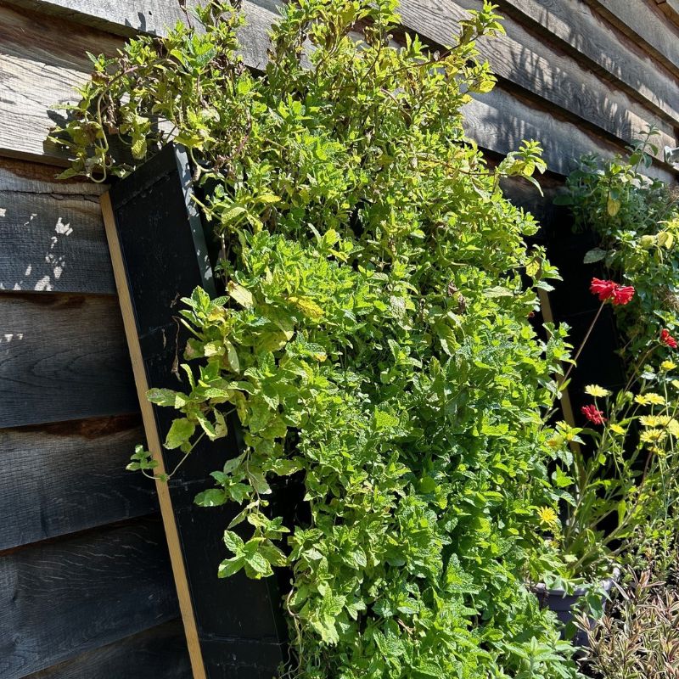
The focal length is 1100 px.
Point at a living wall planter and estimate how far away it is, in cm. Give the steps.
Position in the image: (157, 352)
Edges: (140, 170), (233, 675)
Size in the image = sqrt((233 - 140)**2 + (675 - 170)**2) = 513 px
Real size ~ 78.1 cm
Distance from the camera = focal length * real size / size in the image = 1100 * 78.1 / 513 = 167.5 cm
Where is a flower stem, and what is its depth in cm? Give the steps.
Position in the image: (581, 345)
Edges: (559, 388), (604, 300)
Size in the image = sqrt((604 - 559)**2 + (388 - 300)**2) = 99 px
Real size ~ 21.1 cm
Distance from the camera = focal length * real size / size in the image = 1100 * 21.1 / 99 = 234.4 cm
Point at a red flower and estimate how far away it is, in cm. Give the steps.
Position in the image: (611, 291)
Edges: (589, 286), (633, 296)
Size in the image = sqrt((633 - 589)**2 + (296 - 286)**2) = 45 px
Real size ~ 9.4 cm
Distance from the camera = focal length * real size / size in the image = 1100 * 9.4 / 45 = 229.8 cm
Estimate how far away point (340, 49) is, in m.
1.88
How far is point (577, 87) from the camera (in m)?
2.96
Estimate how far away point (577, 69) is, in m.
2.97
